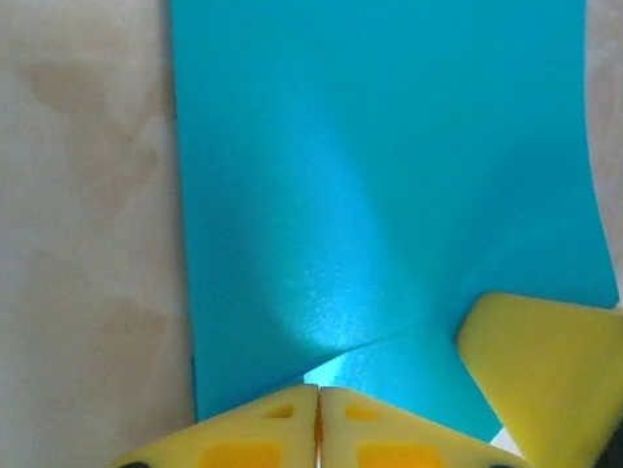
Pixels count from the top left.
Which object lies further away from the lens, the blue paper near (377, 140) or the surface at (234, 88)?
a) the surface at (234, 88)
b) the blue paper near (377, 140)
b
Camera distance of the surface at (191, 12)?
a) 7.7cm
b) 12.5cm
a
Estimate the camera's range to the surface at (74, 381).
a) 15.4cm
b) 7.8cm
b
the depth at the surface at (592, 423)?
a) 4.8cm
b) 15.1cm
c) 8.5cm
c
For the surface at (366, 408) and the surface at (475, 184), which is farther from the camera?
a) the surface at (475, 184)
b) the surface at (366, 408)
a
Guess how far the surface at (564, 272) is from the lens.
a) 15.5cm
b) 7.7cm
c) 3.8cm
a
